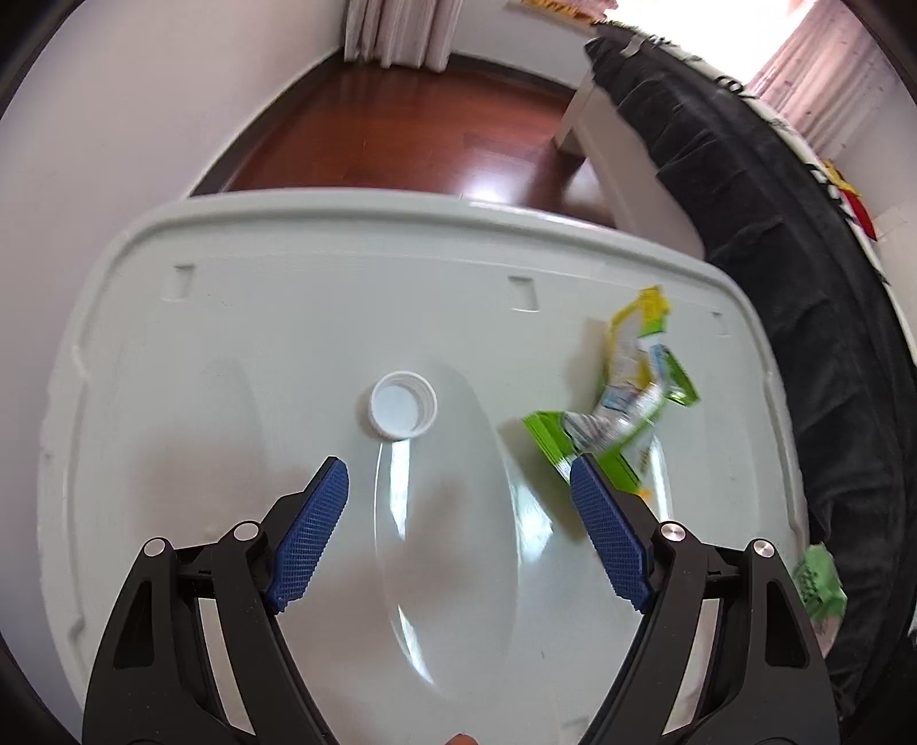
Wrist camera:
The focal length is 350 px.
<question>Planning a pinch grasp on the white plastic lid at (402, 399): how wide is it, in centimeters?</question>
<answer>around 3.5 cm</answer>
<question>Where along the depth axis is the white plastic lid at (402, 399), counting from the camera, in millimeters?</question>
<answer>around 181 mm</answer>
